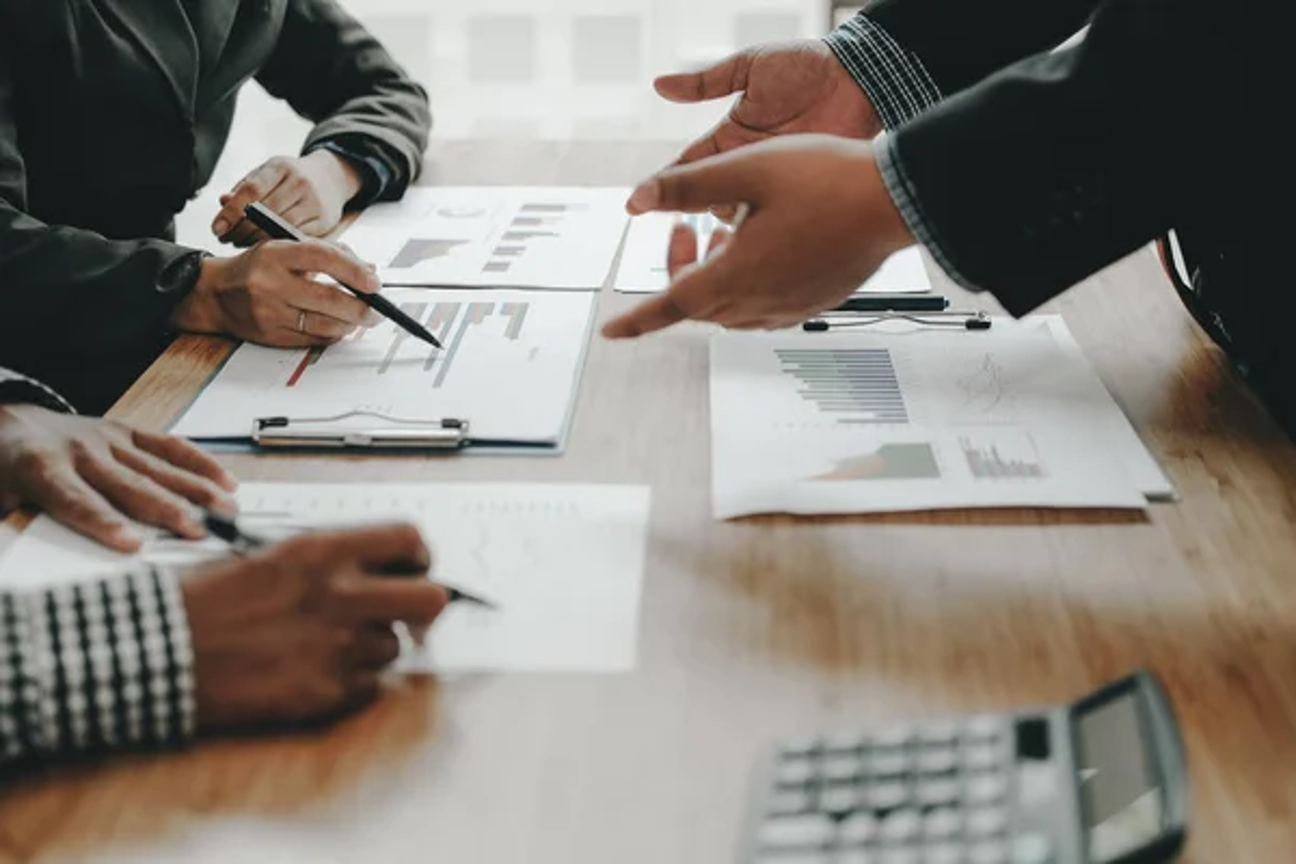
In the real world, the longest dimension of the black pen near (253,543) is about 0.135 m.
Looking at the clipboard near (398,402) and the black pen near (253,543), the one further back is the clipboard.
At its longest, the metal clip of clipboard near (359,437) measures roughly 0.106 m.
